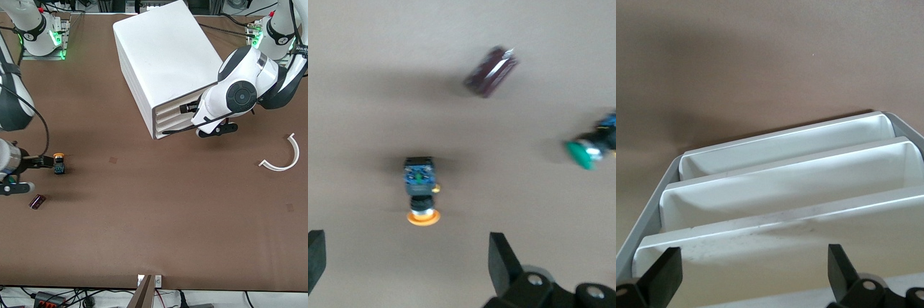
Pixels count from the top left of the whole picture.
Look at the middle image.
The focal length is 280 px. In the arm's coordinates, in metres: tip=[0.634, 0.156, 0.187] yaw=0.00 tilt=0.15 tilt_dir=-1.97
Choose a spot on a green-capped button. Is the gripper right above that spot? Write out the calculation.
Green-capped button: at (606, 138)
Spot straight below the gripper: (426, 147)
Offset right in the picture ≈ 0.201 m
Offset up in the picture ≈ 0.019 m
Picture right, in the arm's axes = (cos(yaw), sin(yaw)) = (cos(0.00), sin(0.00)) = (1.000, 0.000)
Picture up, in the arm's axes = (-sin(yaw), cos(yaw)) = (0.000, 1.000)
Move = offset right × picture right + offset up × picture up = 0.201 × (1.000, 0.000) + 0.019 × (0.000, 1.000) = (0.201, 0.019) m
Goal = tip + move = (0.634, 0.156) + (0.201, 0.019) = (0.835, 0.175) m
Length of the move = √(0.201² + 0.019²) = 0.202 m
Lined up (within 0.02 m)? 0.202 ≥ 0.02, so no
